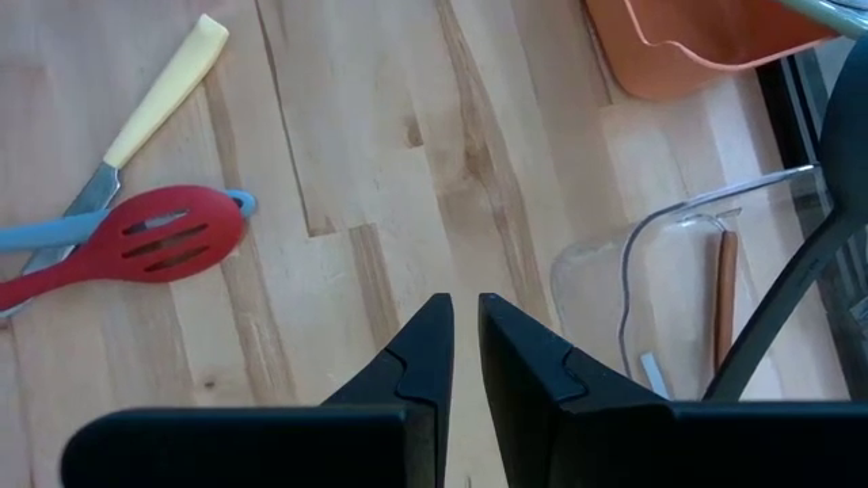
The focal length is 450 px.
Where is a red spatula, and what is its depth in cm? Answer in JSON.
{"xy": [143, 251], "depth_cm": 25.1}
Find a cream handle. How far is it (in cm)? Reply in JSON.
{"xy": [194, 58], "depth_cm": 27.4}
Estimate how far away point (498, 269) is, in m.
0.30
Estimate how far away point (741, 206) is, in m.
0.33
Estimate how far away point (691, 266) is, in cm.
32.1
